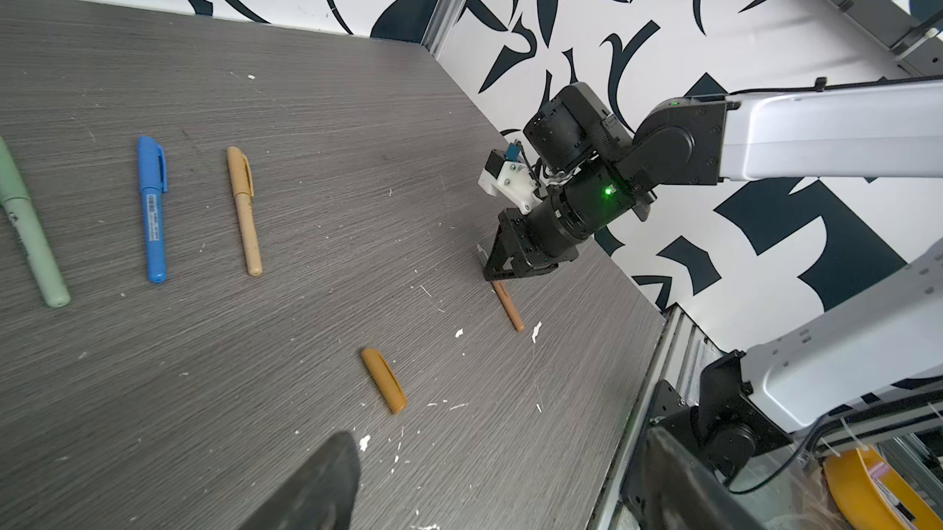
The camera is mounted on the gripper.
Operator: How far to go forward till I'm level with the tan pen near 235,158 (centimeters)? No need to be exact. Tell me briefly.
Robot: Roughly 29 cm ahead of the tips.
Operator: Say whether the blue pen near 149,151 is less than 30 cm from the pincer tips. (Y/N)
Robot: N.
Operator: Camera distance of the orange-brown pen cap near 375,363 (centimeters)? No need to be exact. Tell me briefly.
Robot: Depth: 32 cm.
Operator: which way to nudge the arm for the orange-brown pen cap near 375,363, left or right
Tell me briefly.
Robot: left
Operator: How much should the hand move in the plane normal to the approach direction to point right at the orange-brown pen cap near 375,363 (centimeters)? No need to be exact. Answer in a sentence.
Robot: It's 10 cm left and 14 cm down in the gripper's frame.
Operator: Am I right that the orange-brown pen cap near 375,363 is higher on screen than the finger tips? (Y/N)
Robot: Y.
